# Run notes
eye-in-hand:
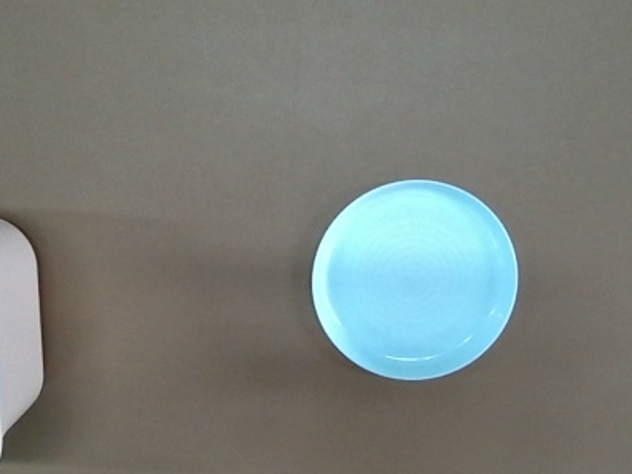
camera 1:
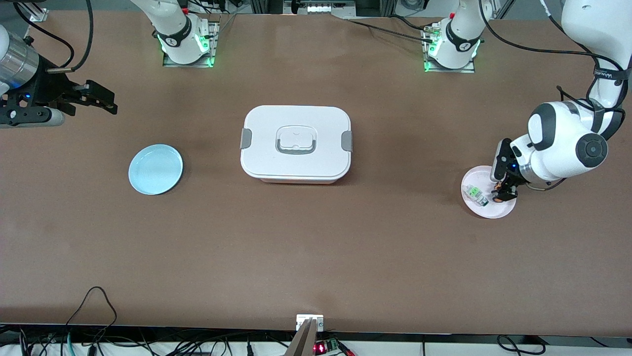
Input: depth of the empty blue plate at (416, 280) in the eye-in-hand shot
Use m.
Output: about 0.568 m
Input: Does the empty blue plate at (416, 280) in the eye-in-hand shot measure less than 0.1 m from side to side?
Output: no
